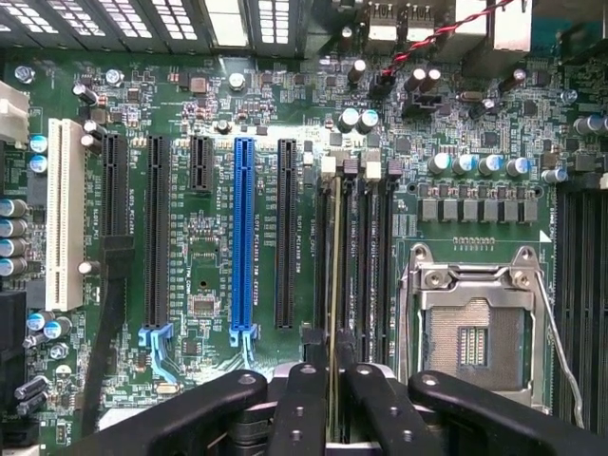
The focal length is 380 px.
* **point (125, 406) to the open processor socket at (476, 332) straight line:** 7.0in
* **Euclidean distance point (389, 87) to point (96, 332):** 6.9in
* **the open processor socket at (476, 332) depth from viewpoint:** 7.4in
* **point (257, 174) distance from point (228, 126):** 1.1in
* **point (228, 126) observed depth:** 7.2in
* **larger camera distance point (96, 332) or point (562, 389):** point (562, 389)
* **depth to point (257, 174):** 7.3in
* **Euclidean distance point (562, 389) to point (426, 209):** 4.6in
